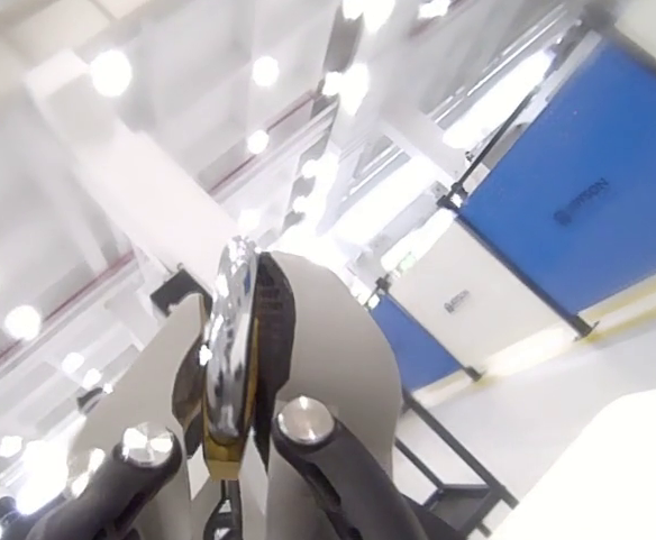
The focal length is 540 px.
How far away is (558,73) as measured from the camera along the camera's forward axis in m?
2.411

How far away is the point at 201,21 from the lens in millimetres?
3633

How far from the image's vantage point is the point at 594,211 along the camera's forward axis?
272.2 cm

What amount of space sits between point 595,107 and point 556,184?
44.1 cm

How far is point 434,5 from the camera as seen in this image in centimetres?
504.8

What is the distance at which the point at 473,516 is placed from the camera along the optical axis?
129.8cm

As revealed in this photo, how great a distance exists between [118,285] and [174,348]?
5415mm

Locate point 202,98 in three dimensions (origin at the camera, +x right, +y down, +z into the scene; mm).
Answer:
(-984, -1344, 4181)

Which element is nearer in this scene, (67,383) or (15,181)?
(15,181)

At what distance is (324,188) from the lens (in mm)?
5834

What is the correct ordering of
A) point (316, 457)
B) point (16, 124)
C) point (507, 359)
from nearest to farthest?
point (316, 457), point (16, 124), point (507, 359)

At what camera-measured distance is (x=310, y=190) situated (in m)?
5.945

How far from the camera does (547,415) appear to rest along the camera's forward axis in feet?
8.522

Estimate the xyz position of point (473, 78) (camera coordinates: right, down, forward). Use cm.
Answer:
(153.7, -206.8, 618.2)

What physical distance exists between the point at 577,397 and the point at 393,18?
11.487 feet

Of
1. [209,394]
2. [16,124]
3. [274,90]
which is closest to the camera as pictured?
[209,394]

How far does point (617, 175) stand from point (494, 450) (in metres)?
1.372

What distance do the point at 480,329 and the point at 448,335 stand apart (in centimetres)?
26.5

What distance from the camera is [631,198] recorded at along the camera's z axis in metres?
2.552

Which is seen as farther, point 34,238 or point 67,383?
point 67,383

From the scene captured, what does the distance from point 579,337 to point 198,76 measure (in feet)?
10.064

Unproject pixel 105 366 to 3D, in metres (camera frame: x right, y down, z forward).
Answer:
(-2.563, 1.099, 5.854)
